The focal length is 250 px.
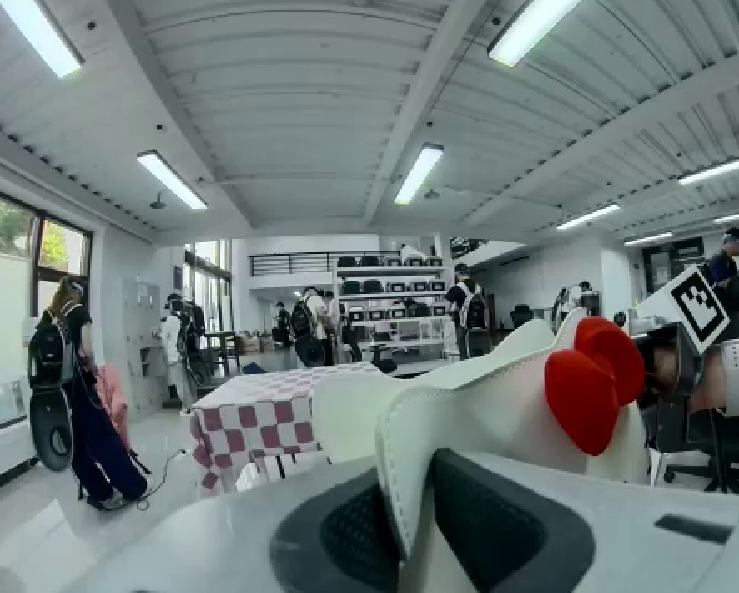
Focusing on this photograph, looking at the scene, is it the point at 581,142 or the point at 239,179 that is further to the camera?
the point at 239,179

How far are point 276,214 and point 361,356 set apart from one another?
2.863m

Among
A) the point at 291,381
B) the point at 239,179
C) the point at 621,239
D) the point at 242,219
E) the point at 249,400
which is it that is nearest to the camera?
the point at 249,400

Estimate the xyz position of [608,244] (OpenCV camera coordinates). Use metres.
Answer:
(5.728, -1.488, 4.519)

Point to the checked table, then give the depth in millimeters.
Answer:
(259, 411), 887 millimeters

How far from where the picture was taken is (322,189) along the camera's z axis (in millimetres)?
3614

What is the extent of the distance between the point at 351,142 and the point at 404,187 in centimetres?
80.4

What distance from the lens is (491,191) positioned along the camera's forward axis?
3580 mm

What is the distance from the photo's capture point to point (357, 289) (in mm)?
4099

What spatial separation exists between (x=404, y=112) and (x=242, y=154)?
177.3cm

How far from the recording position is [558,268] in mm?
5274

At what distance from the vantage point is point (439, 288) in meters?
4.440

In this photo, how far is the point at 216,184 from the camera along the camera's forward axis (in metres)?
2.745

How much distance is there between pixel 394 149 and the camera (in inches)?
101.45

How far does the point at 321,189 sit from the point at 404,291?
6.765 ft

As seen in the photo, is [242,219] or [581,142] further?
[242,219]

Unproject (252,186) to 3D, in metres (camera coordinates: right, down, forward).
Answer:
(-1.611, -1.504, 3.318)

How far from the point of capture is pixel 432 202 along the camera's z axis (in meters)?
4.115

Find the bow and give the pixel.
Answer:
(593, 385)

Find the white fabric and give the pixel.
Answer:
(426, 522)
